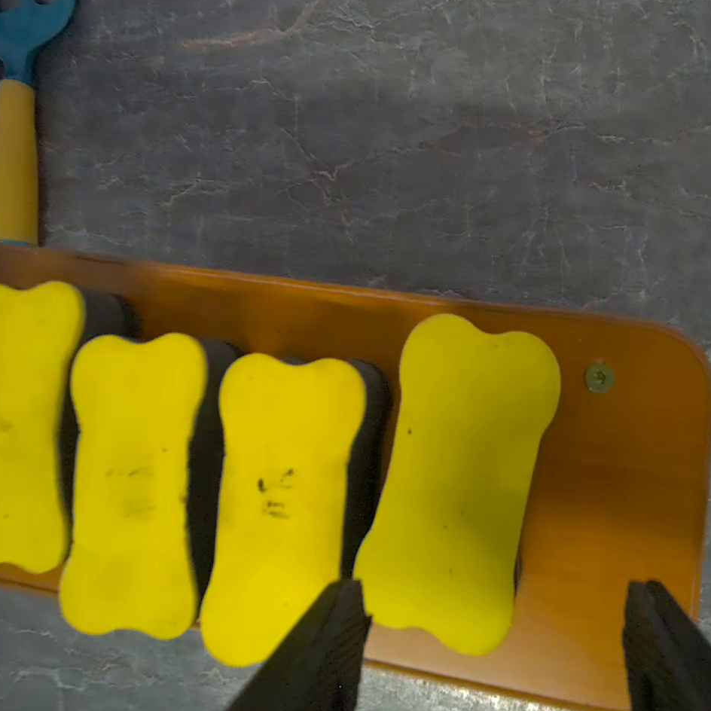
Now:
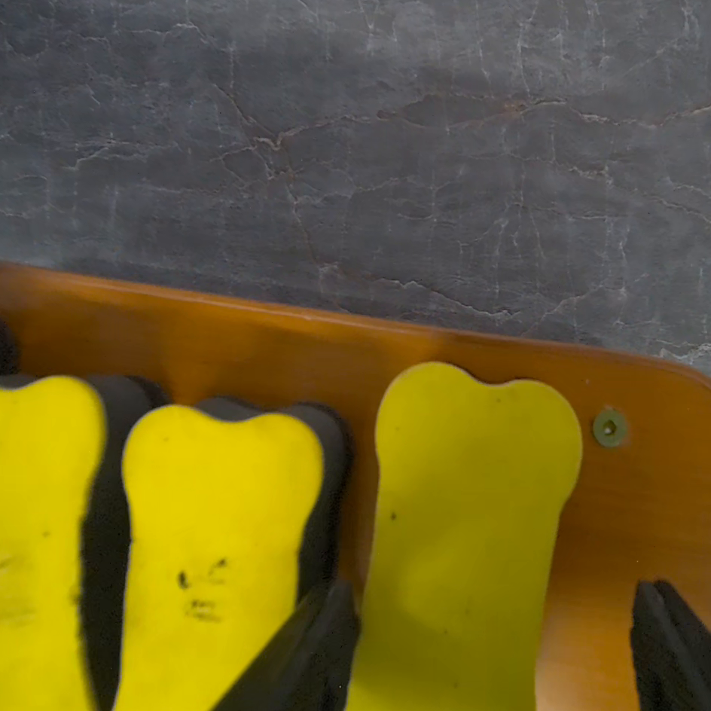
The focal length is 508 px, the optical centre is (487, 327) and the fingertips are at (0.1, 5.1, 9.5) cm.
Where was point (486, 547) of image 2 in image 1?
[486, 460]
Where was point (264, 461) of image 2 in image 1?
[321, 394]
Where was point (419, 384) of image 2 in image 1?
[432, 331]
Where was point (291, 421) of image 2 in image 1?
[342, 363]
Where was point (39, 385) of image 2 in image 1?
[161, 339]
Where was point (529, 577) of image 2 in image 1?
[513, 485]
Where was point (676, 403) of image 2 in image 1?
[657, 357]
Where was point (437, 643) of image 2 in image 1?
[437, 536]
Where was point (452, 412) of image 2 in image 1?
[457, 353]
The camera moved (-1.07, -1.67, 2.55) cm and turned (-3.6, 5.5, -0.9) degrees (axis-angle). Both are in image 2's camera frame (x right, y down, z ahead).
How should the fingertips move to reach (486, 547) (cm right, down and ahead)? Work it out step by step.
Match in image 1: (486, 460)
Lens distortion: small
Corrected for the turn = (486, 460) rotated by (3.6, -5.5, 0.9) degrees = (436, 427)
Parallax in y = 427 - 547 = -120 px
Pixels from centre = 427 - 327 = 100 px
Depth = (focal length × move down - pixels from centre × move ahead) / parallax = (508 × (-1.67) - 100 × 2.55) / (-120) = (-848.36 - 255) / (-120) = -1103.36 / (-120) = 9.2 cm
Right of the camera ≈ 0.0 cm
Down from the camera ≈ 3.7 cm
From the fingertips = (right, down, depth) - fingertips = (0.0, 3.7, 9.2) - (0.1, 5.1, 9.5) = (-0.1, -1.4, -0.3) cm
If I closed now, would that point be between the fingertips? maybe
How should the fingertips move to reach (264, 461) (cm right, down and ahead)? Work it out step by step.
Match in image 1: (321, 394)
Lens distortion: small
Corrected for the turn = (321, 394) rotated by (3.6, -5.5, 0.9) degrees = (266, 361)
Parallax in y = 361 - 461 = -100 px
Pixels from centre = 361 - 327 = 34 px
Depth = (focal length × move down - pixels from centre × move ahead) / parallax = (508 × (-1.67) - 34 × 2.55) / (-100) = (-848.36 - 86.7) / (-100) = -935.06 / (-100) = 9.4 cm
Right of the camera ≈ -4.1 cm
Down from the camera ≈ 2.3 cm
From the fingertips = (right, down, depth) - fingertips = (-4.1, 2.3, 9.4) - (0.1, 5.1, 9.5) = (-4.2, -2.8, -0.1) cm
If I closed now, would that point be between the fingertips? no
